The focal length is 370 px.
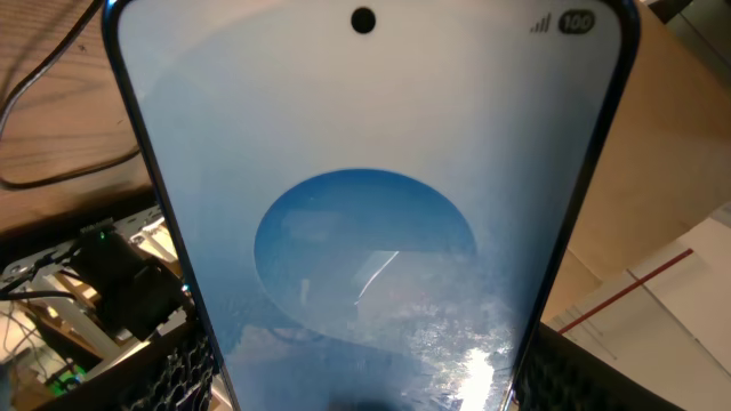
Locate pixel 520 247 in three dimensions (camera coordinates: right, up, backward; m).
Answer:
(0.030, -0.008, -0.072)

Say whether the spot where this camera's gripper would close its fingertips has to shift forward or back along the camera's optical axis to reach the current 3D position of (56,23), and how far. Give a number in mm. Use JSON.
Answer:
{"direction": "forward", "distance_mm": 147}

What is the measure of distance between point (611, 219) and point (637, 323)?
2443 mm

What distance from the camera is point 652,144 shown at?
0.78 meters

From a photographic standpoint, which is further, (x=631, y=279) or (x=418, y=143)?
(x=631, y=279)

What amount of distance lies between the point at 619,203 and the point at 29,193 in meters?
1.00

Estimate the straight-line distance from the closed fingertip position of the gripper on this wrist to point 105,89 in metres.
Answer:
0.35

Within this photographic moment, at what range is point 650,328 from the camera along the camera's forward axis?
2566 millimetres

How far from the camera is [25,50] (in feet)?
0.79

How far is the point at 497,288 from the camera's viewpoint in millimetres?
77

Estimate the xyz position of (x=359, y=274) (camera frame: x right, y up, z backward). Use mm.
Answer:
(-2, -14, -77)

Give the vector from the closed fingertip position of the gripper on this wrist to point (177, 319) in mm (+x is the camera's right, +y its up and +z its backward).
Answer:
(-229, -103, -349)

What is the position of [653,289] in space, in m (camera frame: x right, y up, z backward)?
(2.043, -0.596, -2.625)

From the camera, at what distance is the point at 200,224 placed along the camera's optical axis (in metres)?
0.07

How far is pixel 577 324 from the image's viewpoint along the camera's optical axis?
3.08 meters

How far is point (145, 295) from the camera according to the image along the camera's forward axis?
0.43 m

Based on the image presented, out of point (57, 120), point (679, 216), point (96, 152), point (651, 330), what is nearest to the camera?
point (57, 120)

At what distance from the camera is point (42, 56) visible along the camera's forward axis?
0.828ft

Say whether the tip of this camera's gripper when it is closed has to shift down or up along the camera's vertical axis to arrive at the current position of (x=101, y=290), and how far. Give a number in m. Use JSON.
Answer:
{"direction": "down", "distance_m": 0.067}

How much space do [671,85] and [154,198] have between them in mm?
992

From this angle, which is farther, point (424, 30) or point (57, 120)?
point (57, 120)

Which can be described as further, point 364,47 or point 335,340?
point 335,340

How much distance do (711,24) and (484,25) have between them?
4.081 ft

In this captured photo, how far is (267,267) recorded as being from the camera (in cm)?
7.7

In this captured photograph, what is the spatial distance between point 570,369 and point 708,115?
97.4 cm

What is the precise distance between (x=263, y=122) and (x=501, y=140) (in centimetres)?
4.0

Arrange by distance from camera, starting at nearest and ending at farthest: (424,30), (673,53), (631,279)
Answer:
1. (424,30)
2. (673,53)
3. (631,279)
